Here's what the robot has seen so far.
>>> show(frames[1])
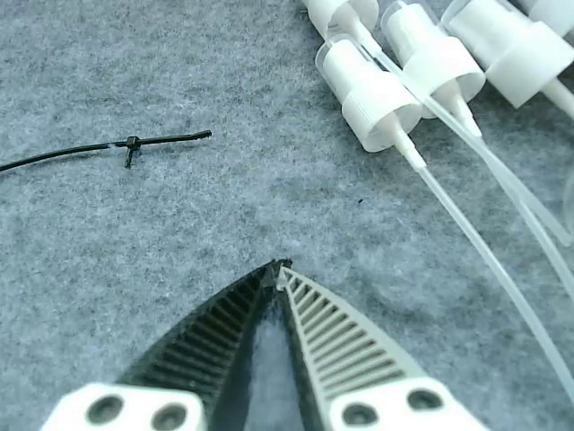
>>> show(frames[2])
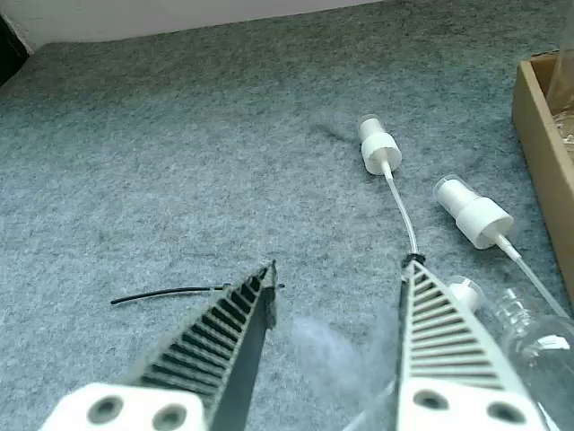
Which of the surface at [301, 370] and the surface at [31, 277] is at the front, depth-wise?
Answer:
Closer: the surface at [301, 370]
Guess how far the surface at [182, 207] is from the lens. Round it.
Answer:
Around 29 cm.
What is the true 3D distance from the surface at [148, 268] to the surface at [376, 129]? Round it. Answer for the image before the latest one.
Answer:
It's about 10 cm.
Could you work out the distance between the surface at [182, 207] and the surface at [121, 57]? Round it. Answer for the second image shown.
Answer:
The distance is about 26 cm.
